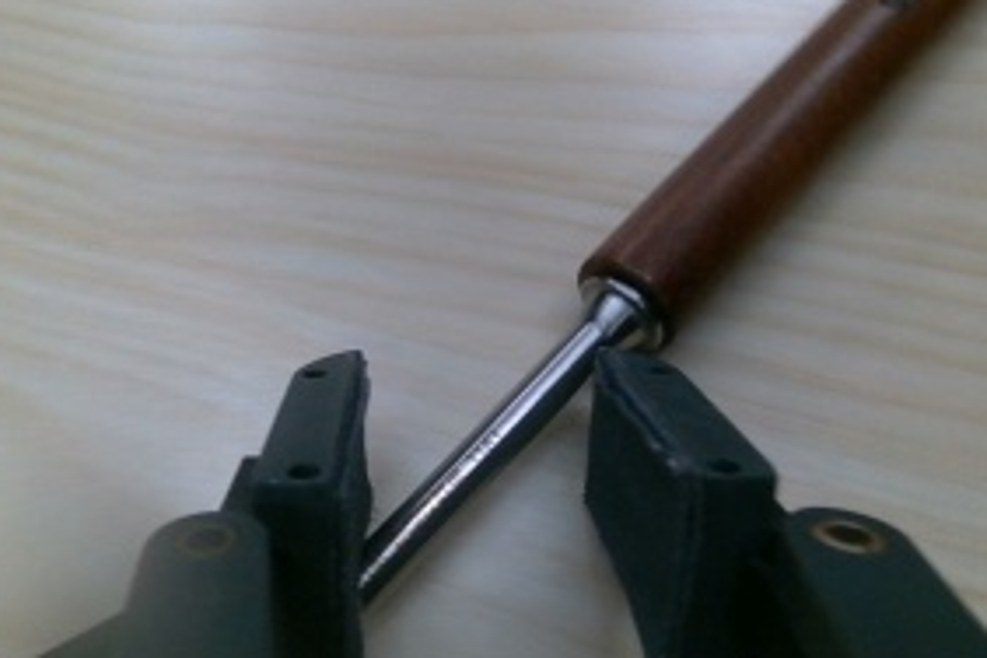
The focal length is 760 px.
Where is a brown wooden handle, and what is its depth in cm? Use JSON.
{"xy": [687, 229], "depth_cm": 10.1}
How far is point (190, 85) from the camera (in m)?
0.147
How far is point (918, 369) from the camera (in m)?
0.117
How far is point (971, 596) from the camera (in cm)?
10.3
